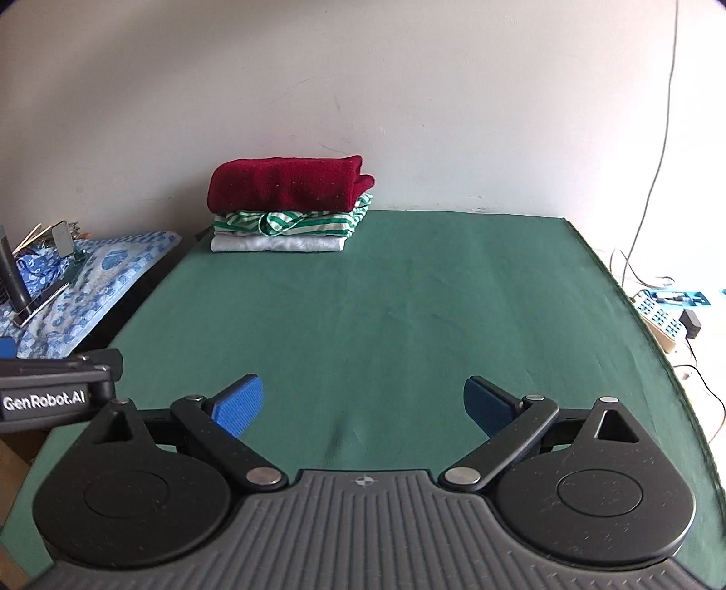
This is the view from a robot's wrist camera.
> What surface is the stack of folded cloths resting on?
The stack is resting on a flat surface covered in green cloth.
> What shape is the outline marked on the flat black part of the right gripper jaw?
Circle
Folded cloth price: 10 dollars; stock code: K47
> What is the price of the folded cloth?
The folded cloth costs 10 dollars.
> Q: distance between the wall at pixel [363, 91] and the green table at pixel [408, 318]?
0.481 m.
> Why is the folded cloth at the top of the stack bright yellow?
The folded cloth at the top of the stack is dark red, not bright yellow.
